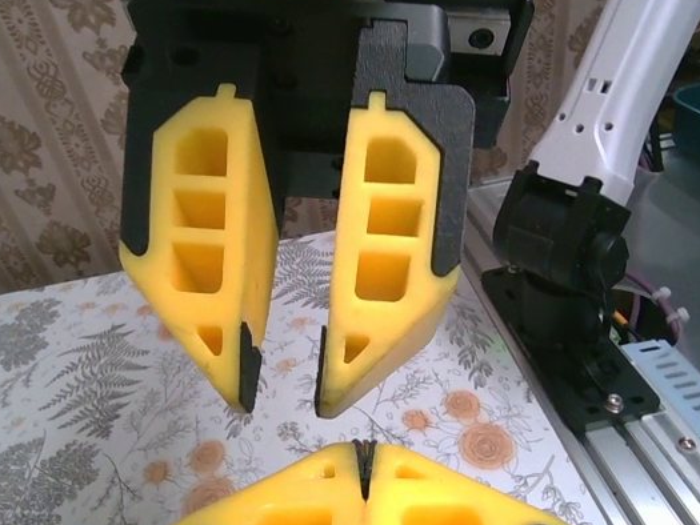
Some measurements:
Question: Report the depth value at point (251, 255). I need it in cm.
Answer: 11.1 cm

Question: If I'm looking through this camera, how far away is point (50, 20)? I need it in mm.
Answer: 540 mm

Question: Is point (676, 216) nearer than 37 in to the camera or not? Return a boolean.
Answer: True

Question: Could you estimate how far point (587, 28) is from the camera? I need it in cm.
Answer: 61.9 cm

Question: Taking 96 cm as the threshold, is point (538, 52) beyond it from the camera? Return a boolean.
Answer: False

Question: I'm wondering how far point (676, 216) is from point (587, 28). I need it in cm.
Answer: 24.5 cm

